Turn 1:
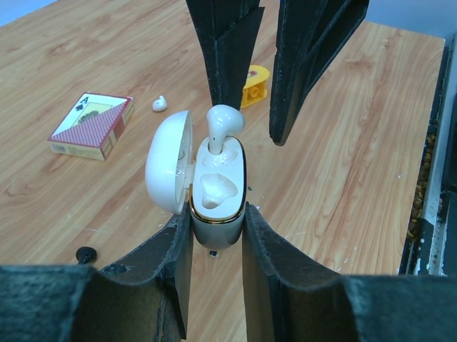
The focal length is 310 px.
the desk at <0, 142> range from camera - 36.0cm
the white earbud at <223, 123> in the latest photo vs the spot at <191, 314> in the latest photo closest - The white earbud at <223, 123> in the latest photo
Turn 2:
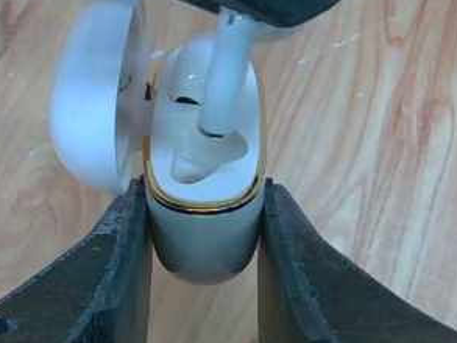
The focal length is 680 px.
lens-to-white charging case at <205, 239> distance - 12.1cm
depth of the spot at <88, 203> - 20.5cm
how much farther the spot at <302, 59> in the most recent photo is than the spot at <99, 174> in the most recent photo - 9.1cm
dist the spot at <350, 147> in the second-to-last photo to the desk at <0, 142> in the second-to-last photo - 41.6cm
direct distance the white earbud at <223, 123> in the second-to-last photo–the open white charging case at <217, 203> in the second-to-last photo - 3.8cm
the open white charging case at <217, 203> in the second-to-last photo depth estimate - 12.0cm
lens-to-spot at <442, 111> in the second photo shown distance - 19.9cm
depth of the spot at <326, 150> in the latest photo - 20.0cm
